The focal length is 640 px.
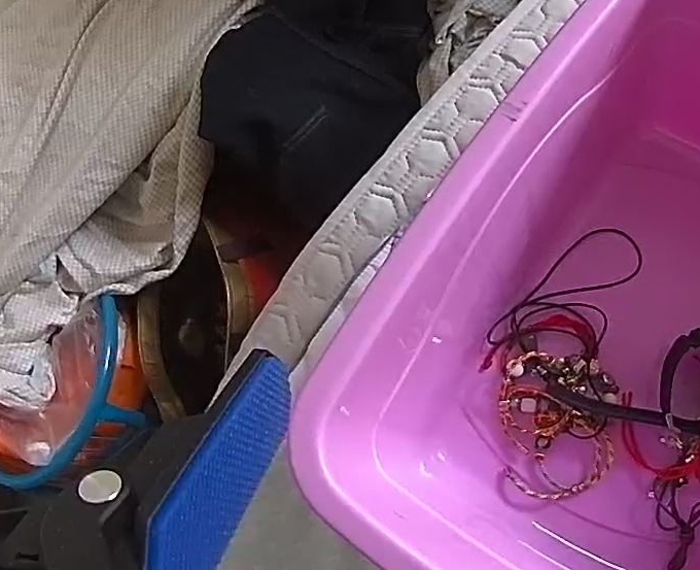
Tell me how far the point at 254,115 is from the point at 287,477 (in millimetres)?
383

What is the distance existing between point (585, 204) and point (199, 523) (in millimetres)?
395

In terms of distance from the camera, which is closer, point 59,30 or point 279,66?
point 279,66

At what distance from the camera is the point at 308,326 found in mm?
480

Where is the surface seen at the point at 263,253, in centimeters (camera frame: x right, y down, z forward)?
(-10.3, -3.5, 74.0)

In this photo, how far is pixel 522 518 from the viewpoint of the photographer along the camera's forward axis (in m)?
0.385

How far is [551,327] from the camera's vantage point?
1.346ft

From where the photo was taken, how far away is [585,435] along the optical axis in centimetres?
38.7

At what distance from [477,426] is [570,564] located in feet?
0.368

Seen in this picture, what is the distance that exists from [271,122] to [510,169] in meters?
0.417

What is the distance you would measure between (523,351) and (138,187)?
0.564 m

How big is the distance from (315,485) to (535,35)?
43.0 centimetres

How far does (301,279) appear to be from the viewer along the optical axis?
1.631 feet

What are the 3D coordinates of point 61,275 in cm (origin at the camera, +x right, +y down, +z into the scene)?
(-39.2, 0.1, 78.9)

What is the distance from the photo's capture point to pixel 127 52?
0.729 m

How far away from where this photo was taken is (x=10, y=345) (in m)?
0.762

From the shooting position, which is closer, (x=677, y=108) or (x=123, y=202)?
(x=677, y=108)

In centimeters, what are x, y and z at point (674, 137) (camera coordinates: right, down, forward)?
(24.1, -10.8, 41.9)

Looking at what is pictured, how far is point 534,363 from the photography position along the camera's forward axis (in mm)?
402

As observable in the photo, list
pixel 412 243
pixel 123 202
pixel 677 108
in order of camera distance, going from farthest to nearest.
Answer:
pixel 123 202, pixel 677 108, pixel 412 243

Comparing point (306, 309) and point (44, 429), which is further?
point (44, 429)

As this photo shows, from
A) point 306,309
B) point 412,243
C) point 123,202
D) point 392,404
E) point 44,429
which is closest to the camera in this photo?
point 412,243

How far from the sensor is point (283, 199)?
2.285ft
